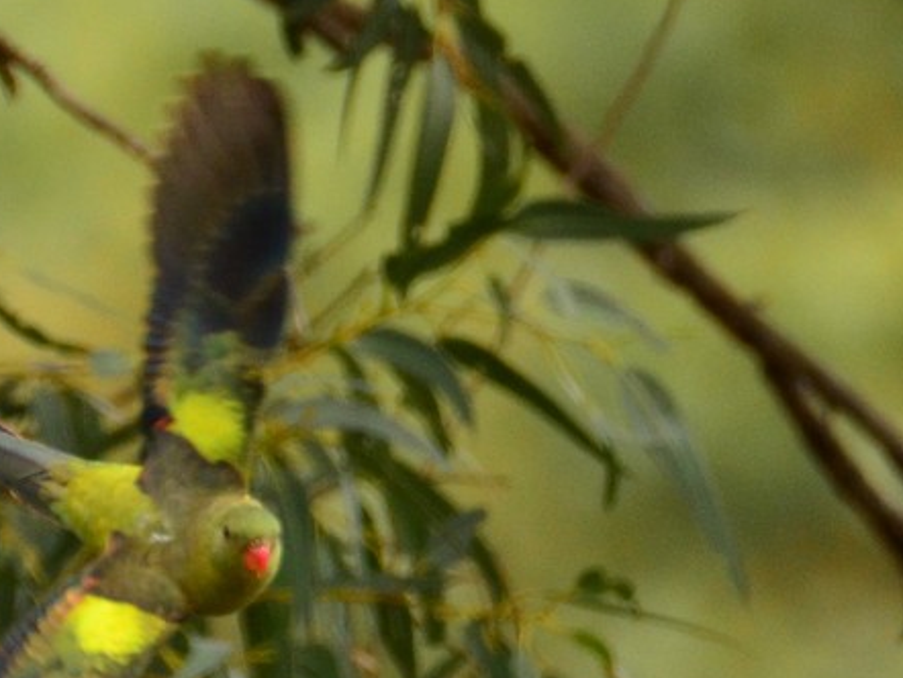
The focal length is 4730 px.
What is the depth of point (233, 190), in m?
2.104
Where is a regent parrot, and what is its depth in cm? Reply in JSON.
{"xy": [117, 511], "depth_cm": 204.2}
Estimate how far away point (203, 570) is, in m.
1.989
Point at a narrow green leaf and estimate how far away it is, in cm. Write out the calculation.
Location: (605, 221)
Edges: (505, 221), (730, 217)
Span in pixels = √((730 − 505)² + (221 − 217)²) = 225 px
Real span ≈ 11.7 cm
Depth = focal length × real span ÷ span in pixels = 4730 × 11.7 ÷ 225 = 246.0 cm
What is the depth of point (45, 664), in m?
2.014
